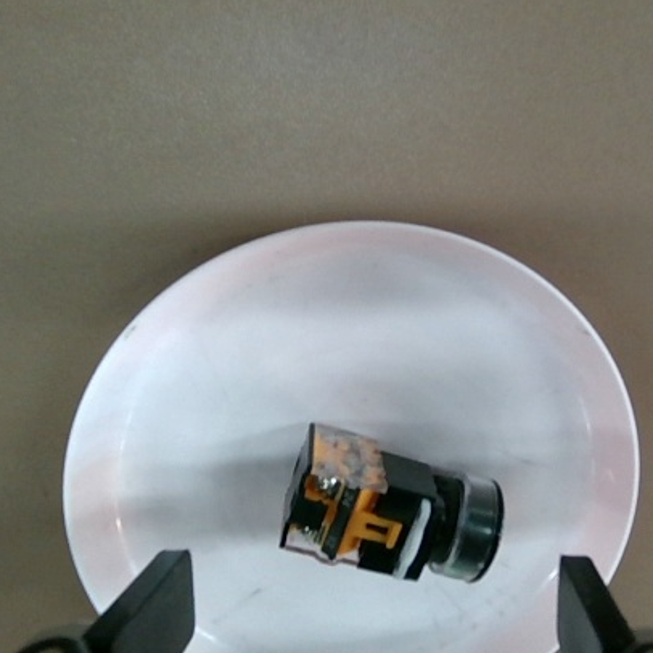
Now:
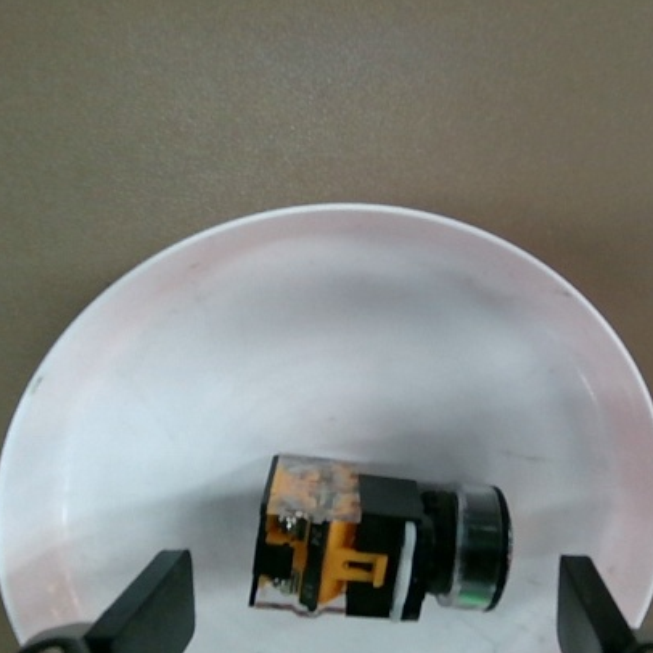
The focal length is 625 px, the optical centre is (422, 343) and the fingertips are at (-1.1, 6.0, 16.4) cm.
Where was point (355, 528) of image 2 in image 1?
[378, 496]
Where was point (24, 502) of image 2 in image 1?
[95, 430]
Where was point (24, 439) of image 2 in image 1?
[106, 376]
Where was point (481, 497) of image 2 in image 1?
[483, 488]
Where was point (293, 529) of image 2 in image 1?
[328, 490]
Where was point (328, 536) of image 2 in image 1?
[357, 500]
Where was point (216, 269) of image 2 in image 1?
[294, 257]
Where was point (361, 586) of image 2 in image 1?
[375, 545]
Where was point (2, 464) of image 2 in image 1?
[85, 396]
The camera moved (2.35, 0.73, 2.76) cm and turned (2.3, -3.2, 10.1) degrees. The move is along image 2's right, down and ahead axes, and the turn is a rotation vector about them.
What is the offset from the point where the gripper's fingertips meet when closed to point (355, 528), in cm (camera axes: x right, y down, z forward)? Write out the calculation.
Same point in image 1: (378, 496)
Lens distortion: small
With the camera's turn undone = (378, 496) rotated by (-2.3, 3.2, -10.1) degrees = (442, 525)
Shift in x = 442 - 355 = 87 px
Pixels from centre = 442 - 422 = 20 px
Depth = (focal length * move right - pixels from centre * move ahead) / shift = (625 * 2.35 - 20 * 2.76) / 87 = (1468.75 - 55.2) / 87 = 1413.55 / 87 = 16.2 cm
Right of the camera = (x - centre x) * depth / focal length = (355 - 422) * 16.2 / 625 = -1.7 cm
Down from the camera = (y - centre y) * depth / focal length = (528 - 343) * 16.2 / 625 = 4.8 cm
Offset = (right, down, depth) - fingertips = (-1.7, 4.8, 16.2) - (-1.1, 6.0, 16.4) = (-0.6, -1.2, -0.2) cm
If I closed now, would that point be between the fingertips? maybe
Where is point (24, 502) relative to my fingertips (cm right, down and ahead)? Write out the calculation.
Same point in image 1: (95, 430)
Lens distortion: small
With the camera's turn undone = (95, 430) rotated by (-2.3, 3.2, -10.1) degrees = (158, 505)
Shift in x = 158 - 24 = 134 px
Pixels from centre = 158 - 422 = -264 px
Depth = (focal length * move right - pixels from centre * move ahead) / shift = (625 * 2.35 - (-264) * 2.76) / 134 = (1468.75 - (-728.64)) / 134 = 2197.39 / 134 = 16.4 cm
Right of the camera: about -10.6 cm
Down from the camera: about 4.2 cm
Offset = (right, down, depth) - fingertips = (-10.6, 4.2, 16.4) - (-1.1, 6.0, 16.4) = (-9.5, -1.8, 0.0) cm
If I closed now, would that point be between the fingertips? no
